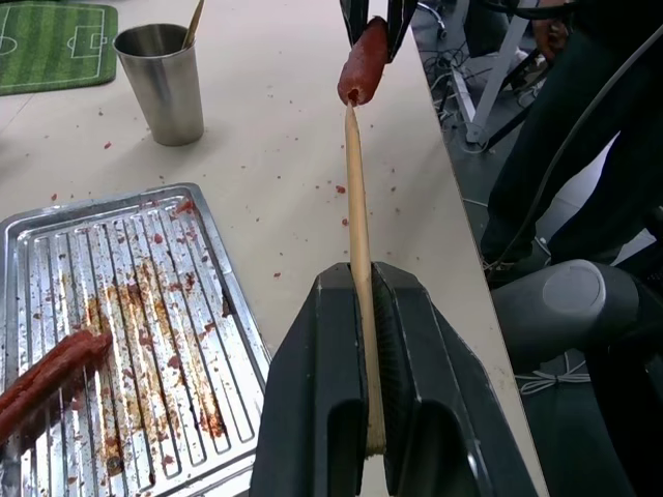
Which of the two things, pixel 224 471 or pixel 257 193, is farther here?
pixel 257 193

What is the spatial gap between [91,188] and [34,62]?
24.0cm

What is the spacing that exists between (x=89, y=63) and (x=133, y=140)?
15.8 cm

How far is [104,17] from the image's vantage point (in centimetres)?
51.3

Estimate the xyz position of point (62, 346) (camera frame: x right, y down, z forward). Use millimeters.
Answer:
(-140, 50, 212)

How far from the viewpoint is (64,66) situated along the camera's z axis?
44.0cm

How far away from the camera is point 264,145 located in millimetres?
370

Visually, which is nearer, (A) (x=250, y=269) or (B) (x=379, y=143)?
(A) (x=250, y=269)

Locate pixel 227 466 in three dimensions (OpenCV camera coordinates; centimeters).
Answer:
(-4.7, 10.2, 19.0)

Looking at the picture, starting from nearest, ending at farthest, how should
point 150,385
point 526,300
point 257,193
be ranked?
point 150,385 < point 257,193 < point 526,300

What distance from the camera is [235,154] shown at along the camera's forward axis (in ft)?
1.178

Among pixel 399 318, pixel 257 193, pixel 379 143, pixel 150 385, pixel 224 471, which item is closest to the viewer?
pixel 399 318

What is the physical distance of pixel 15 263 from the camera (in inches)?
10.45

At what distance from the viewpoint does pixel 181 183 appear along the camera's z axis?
31.9 centimetres

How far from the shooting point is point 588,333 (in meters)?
0.387

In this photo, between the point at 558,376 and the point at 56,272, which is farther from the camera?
the point at 558,376

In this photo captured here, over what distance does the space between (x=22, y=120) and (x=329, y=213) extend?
31.4 cm

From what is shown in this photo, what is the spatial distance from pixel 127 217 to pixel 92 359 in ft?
0.368

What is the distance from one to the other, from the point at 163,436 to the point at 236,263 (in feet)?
0.371

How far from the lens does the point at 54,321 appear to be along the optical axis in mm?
238

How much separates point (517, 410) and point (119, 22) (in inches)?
23.90

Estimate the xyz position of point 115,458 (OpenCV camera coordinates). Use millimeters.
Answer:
(-102, 100, 193)

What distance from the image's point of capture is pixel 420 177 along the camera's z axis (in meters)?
0.345
